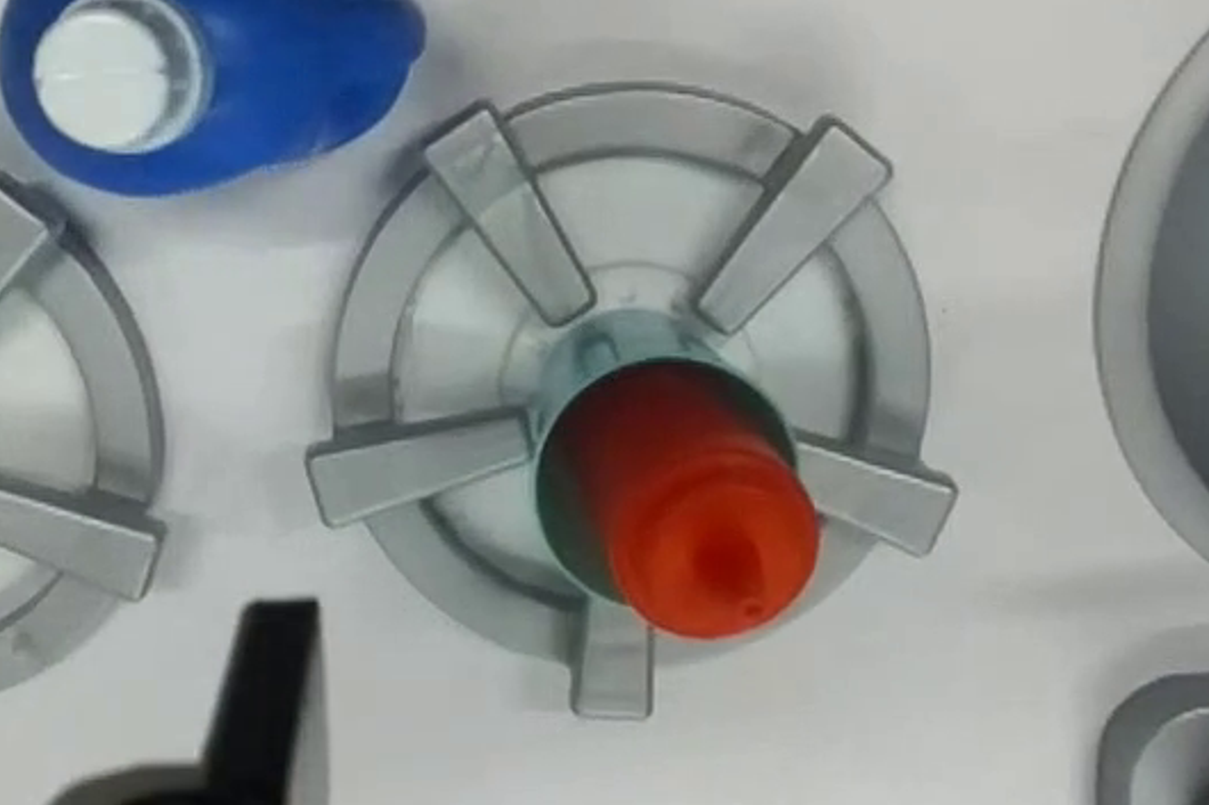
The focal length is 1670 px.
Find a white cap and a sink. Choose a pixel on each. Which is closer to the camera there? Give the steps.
White cap: pixel (119, 74), depth: about 23.5 cm
Sink: pixel (1137, 226), depth: about 36.6 cm
Compare the depths: 23.5 < 36.6
Closer: white cap
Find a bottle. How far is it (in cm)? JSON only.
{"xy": [712, 539], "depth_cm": 26.5}
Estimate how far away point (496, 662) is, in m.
0.395
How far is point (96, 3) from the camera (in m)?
0.241
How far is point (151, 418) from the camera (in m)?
0.370
